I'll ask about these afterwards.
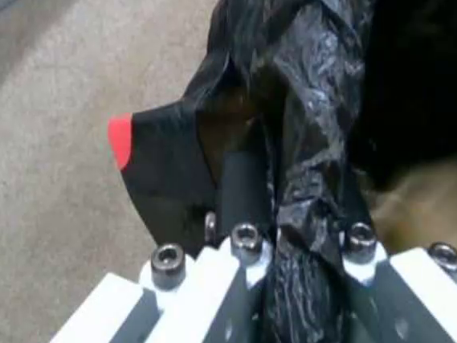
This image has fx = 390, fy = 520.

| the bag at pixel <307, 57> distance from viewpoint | 4 inches |
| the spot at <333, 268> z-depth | 3 inches |
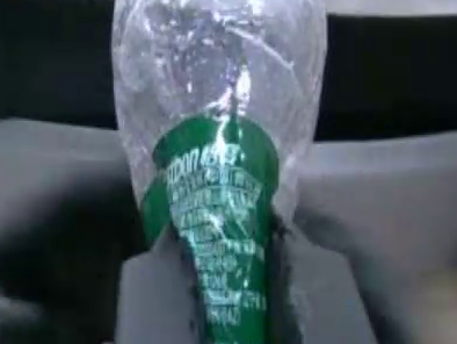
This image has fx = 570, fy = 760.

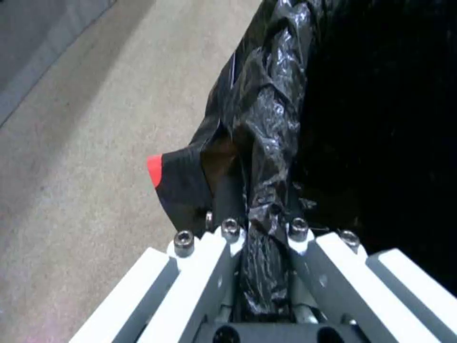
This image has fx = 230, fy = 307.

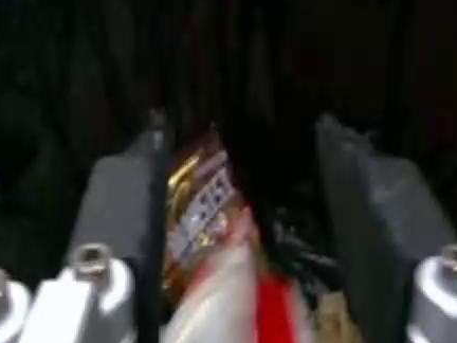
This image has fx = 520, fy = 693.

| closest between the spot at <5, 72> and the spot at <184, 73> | The spot at <5, 72> |
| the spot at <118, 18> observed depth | 9 inches |
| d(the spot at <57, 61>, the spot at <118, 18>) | 1 inch |
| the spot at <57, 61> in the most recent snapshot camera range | 9 inches |
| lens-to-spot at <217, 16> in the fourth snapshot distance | 9 inches |
